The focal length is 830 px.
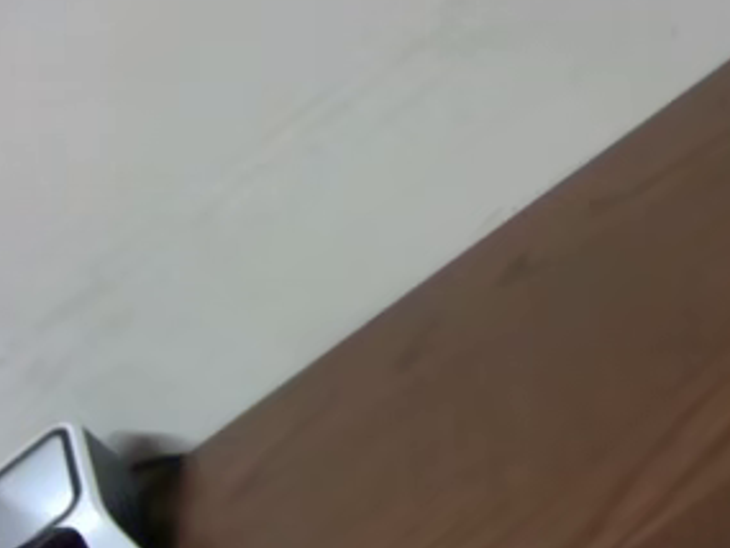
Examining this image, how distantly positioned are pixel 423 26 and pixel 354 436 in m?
0.281

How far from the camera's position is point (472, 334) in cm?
52.1

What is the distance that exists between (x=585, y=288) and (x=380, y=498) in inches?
6.56

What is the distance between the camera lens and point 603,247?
0.499 metres

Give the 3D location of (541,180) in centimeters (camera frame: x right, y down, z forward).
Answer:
(13.5, -7.1, 61.9)

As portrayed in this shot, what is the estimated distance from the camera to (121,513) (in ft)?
1.806

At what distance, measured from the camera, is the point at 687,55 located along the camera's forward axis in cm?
59.7

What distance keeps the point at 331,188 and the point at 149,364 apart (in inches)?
7.39

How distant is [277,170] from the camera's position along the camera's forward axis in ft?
1.973

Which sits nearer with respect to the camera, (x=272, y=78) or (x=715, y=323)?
(x=715, y=323)

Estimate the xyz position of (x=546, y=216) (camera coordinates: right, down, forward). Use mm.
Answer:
(131, -41, 583)

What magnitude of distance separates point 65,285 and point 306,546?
0.900 feet

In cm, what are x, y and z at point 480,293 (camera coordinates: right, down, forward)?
(7.9, 1.3, 55.8)

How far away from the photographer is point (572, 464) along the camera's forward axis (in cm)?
36.6

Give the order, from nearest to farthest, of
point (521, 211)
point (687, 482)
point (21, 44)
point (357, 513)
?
1. point (687, 482)
2. point (357, 513)
3. point (21, 44)
4. point (521, 211)

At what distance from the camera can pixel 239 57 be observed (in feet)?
1.890

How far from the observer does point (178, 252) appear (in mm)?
615

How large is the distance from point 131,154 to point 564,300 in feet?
1.011

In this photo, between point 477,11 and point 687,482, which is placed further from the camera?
point 477,11

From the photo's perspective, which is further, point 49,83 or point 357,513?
point 49,83

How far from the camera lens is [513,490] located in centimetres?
37.9

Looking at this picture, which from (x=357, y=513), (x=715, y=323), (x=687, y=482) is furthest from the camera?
(x=357, y=513)

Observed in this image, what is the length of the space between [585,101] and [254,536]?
0.376 m
